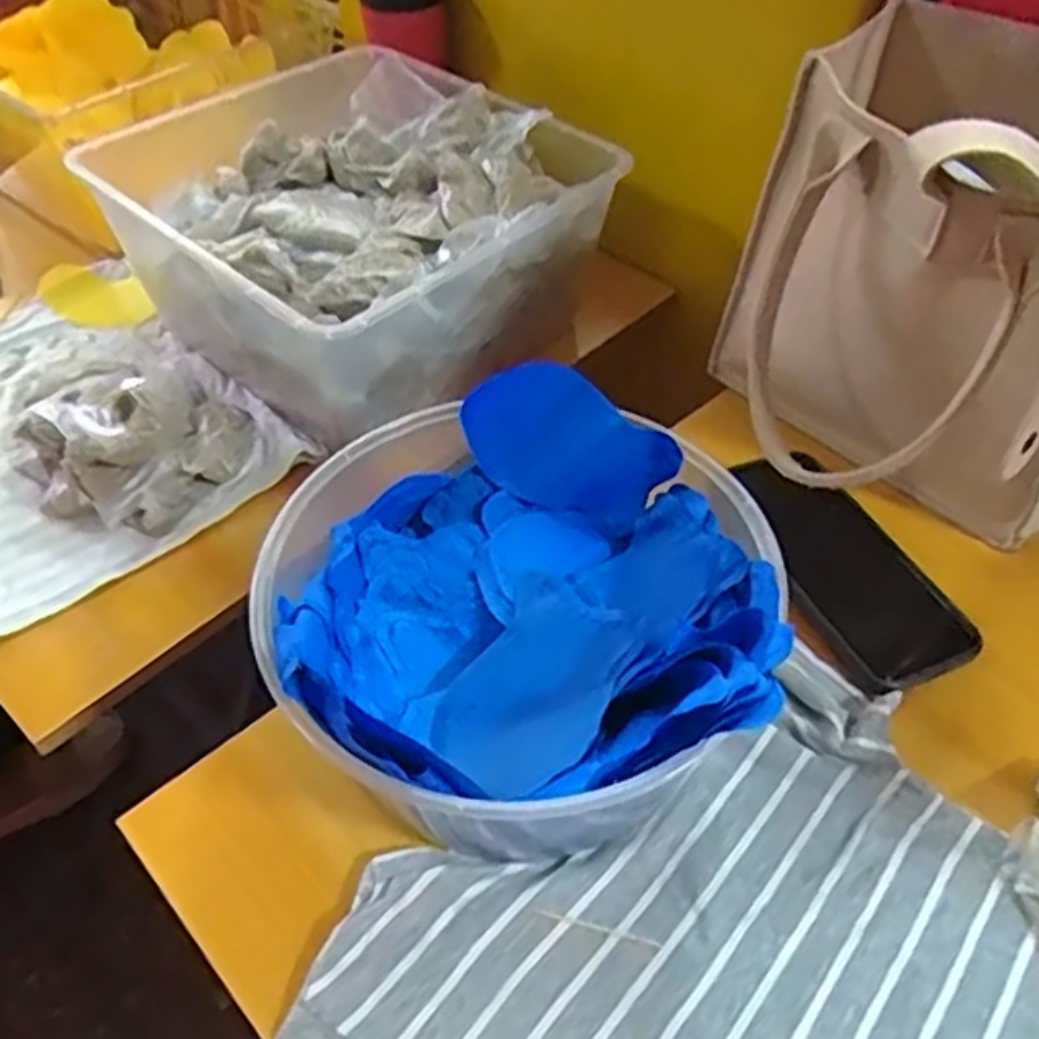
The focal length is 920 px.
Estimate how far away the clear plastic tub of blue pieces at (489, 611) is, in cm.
43.4
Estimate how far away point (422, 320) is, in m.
0.641
